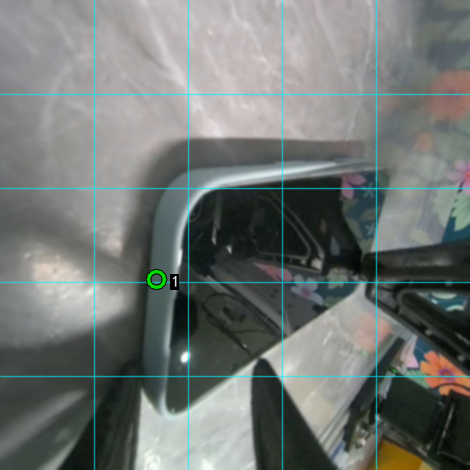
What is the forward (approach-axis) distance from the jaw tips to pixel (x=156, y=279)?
0.7 cm
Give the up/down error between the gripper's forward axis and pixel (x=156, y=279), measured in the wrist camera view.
3.1 cm up
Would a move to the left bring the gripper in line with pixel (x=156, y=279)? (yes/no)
yes
